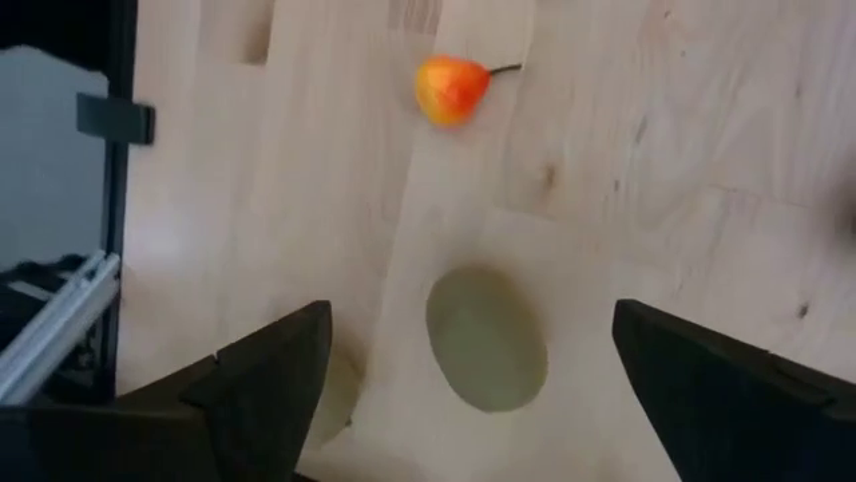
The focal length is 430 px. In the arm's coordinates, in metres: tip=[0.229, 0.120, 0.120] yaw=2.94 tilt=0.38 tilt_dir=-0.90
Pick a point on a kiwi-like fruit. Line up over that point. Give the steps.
Kiwi-like fruit: at (488, 339)
Going straight down, the gripper lands at: (519, 251)
Error right in the image ≈ -0.010 m
Error up in the image ≈ -0.037 m
Image right, in the arm's axes = (cos(yaw), sin(yaw)) = (cos(2.94), sin(2.94)) = (-0.980, 0.200)
Image up, in the arm's axes = (-sin(yaw), cos(yaw)) = (-0.200, -0.980)
Move = error right × image right + error up × image up = -0.010 × (-0.980, 0.200) + (-0.037) × (-0.200, -0.980) = (0.017, 0.034) m
Goal = tip + move = (0.229, 0.120) + (0.017, 0.034) = (0.246, 0.154) m
Distance to move = √(0.017² + 0.034²) = 0.038 m
Already lined up (within 0.02 m)? 0.038 ≥ 0.02, so no
